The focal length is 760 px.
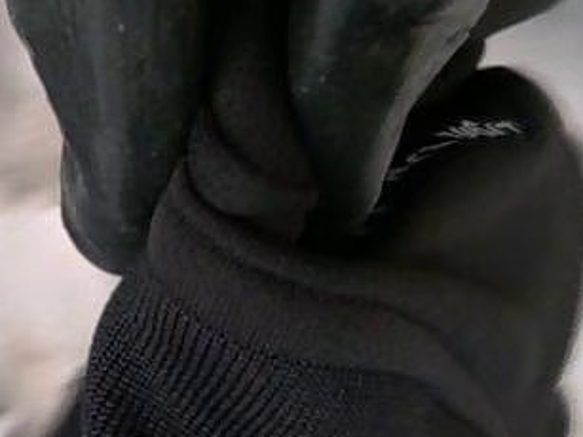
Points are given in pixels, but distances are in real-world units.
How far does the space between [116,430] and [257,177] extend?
2.9 centimetres

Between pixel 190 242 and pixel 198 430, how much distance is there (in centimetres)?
1.9

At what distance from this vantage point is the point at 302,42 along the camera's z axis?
0.210ft

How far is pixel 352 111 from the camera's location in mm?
69

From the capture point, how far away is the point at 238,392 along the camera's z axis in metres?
0.075

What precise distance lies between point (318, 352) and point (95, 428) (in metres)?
0.024

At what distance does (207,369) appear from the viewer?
7.4 centimetres

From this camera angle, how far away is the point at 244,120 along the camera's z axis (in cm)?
6.9

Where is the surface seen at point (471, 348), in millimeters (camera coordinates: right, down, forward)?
(20, 15, 88)

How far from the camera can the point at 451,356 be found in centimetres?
8.4

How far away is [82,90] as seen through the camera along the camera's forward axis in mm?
67

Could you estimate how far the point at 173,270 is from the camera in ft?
0.240

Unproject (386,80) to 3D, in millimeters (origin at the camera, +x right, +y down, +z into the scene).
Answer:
(8, -11, 66)

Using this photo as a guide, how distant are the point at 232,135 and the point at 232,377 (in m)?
0.024

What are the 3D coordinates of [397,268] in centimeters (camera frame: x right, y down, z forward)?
(1.1, 0.5, 8.0)

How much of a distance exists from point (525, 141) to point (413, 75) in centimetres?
6.0

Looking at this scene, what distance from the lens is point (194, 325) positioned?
73 mm
